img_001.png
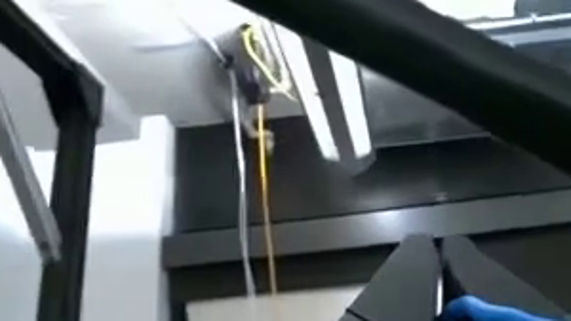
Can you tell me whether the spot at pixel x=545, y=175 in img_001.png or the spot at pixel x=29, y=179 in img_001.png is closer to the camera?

The spot at pixel x=29, y=179 in img_001.png is closest.

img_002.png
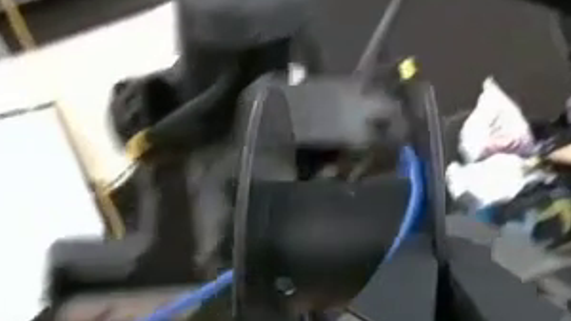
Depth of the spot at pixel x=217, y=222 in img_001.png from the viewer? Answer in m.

About 3.80 m from the camera.

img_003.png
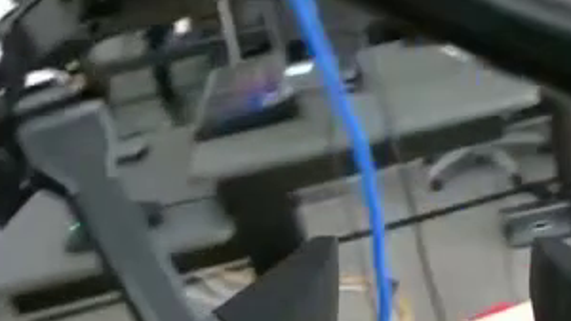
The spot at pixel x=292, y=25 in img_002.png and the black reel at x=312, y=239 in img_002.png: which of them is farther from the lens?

The spot at pixel x=292, y=25 in img_002.png is the farther one.

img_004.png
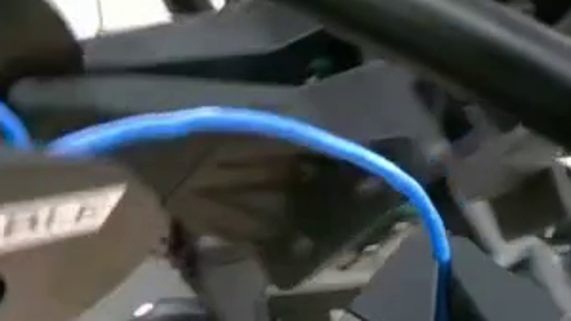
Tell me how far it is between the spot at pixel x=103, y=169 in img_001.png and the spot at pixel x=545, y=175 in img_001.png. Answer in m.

2.52 m or so.

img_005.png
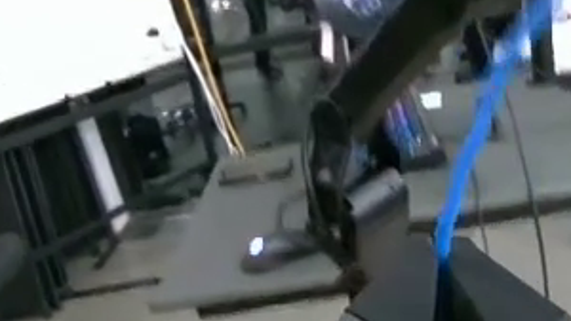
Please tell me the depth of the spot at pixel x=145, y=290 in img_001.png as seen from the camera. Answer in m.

It's 3.51 m away.

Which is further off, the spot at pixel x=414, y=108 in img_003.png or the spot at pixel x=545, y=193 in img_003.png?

I think the spot at pixel x=545, y=193 in img_003.png.

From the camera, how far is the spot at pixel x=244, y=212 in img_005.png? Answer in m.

I'd estimate 1.18 m.

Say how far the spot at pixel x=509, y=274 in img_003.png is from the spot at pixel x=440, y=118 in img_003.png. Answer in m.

About 1.54 m, straight-line.

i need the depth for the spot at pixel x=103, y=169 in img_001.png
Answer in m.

Roughly 3.65 m.

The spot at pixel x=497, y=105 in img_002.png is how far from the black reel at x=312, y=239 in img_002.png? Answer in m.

Just about 3.11 m.

